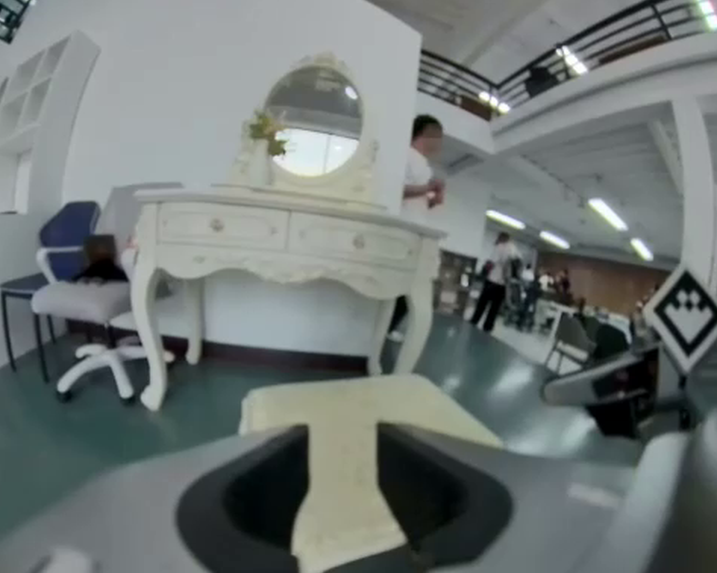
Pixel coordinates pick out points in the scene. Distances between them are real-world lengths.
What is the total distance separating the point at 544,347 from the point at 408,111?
4787 mm

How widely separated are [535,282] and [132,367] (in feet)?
21.353

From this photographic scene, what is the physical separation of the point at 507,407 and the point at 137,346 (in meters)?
1.921

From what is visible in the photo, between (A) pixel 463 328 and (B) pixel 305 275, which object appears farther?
(A) pixel 463 328

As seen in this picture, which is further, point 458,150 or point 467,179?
point 467,179

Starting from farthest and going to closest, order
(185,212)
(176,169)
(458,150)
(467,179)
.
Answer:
(467,179), (458,150), (176,169), (185,212)

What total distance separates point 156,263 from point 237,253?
0.258 metres

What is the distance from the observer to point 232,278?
38.28 inches

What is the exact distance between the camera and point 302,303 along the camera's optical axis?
3.481 ft

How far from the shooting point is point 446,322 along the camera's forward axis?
285.4 centimetres

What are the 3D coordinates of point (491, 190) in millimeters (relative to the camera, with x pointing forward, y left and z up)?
(4281, -2739, 2019)

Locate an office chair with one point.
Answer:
[81,303]

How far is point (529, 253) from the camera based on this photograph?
5.386m

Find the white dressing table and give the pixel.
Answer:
(284, 235)

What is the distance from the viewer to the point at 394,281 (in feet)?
2.221

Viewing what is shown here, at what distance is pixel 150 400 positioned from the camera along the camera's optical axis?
555 mm

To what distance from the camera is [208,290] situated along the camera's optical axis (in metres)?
0.955

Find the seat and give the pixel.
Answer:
(352, 411)

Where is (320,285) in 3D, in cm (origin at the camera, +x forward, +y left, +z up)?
(106.3, 17.8, 0.5)

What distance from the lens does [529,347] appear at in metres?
3.571
